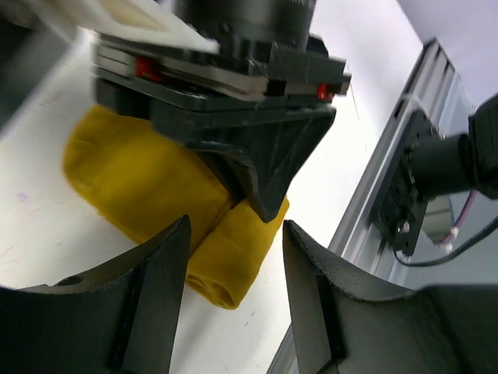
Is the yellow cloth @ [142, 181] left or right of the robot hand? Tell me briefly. That's left.
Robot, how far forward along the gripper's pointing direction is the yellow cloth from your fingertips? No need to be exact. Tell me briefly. 4 centimetres ahead.
